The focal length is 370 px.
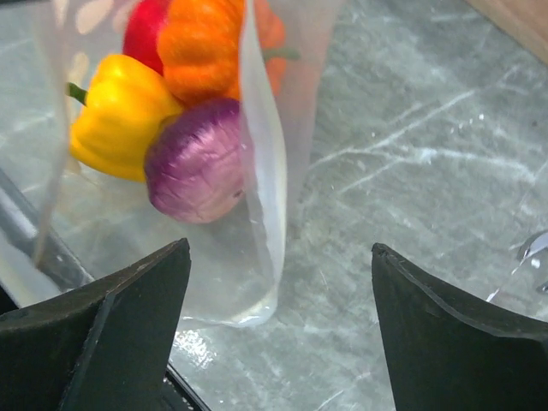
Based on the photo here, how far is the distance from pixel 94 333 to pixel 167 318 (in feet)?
0.146

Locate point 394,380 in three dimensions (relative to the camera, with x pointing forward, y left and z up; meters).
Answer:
(0.113, -0.037, -0.054)

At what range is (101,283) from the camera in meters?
0.100

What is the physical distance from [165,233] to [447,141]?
245 millimetres

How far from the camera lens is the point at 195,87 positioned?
0.216 meters

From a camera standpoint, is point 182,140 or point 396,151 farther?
point 396,151

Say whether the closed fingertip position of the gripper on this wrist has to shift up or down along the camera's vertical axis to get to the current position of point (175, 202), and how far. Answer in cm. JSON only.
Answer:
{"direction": "up", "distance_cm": 2.0}

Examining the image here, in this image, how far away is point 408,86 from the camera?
0.317 m

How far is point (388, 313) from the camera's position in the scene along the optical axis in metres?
0.120

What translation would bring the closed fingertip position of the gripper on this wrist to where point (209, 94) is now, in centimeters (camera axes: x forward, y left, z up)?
(6.8, 3.9, 8.2)

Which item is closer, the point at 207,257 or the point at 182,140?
the point at 182,140

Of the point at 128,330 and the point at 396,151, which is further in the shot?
the point at 396,151

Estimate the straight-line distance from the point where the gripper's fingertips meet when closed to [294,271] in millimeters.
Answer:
147

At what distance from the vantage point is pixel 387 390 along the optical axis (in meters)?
0.270

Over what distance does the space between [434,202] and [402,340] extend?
217mm

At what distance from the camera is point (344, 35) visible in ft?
1.082

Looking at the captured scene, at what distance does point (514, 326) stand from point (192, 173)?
0.515 feet

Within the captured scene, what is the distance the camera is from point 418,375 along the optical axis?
0.091 m

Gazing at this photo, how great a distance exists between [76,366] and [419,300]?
0.077m

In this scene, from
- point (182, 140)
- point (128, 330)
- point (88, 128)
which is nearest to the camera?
point (128, 330)

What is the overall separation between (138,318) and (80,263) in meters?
0.232

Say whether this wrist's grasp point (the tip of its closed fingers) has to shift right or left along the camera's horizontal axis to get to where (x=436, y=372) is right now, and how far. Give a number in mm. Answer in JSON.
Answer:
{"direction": "right", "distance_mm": 34}

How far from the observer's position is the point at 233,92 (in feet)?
0.718

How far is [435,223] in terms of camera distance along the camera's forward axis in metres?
0.292

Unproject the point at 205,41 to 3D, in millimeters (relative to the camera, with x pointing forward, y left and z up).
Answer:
(206, 37, 90)

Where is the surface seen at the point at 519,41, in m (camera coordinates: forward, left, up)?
(0.317, -0.219, 0.146)

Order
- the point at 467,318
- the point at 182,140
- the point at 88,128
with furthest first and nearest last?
1. the point at 88,128
2. the point at 182,140
3. the point at 467,318
